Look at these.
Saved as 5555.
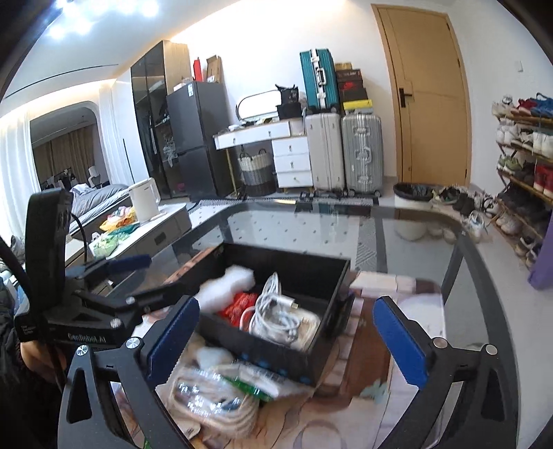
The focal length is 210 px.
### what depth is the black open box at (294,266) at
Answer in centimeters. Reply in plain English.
Estimated at 25.1 centimetres.

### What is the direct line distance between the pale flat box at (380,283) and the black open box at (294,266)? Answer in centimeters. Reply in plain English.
Just about 13.0 centimetres.

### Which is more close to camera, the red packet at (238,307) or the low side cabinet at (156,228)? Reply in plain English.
That's the red packet.

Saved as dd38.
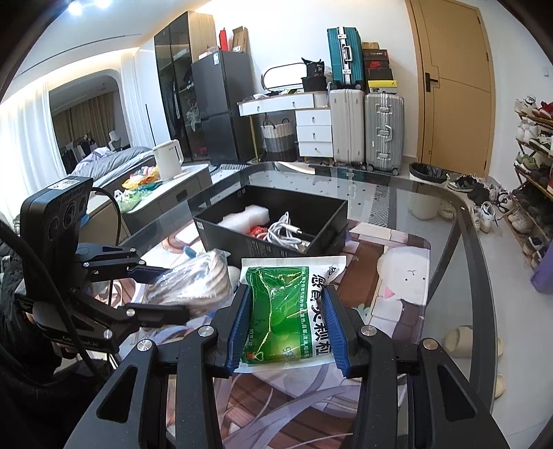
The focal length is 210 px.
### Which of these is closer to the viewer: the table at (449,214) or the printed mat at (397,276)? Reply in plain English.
The printed mat.

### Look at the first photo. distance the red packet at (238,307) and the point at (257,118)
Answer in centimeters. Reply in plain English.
Best guess: 229.0 centimetres.

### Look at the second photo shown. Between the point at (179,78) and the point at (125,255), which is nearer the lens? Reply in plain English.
The point at (125,255) is nearer.

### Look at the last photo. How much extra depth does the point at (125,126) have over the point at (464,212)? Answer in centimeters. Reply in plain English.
By about 222.9 centimetres.

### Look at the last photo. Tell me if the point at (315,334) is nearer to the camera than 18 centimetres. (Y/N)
Y

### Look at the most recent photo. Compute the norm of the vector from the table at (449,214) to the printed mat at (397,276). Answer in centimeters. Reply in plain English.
Best guess: 26.1 centimetres.

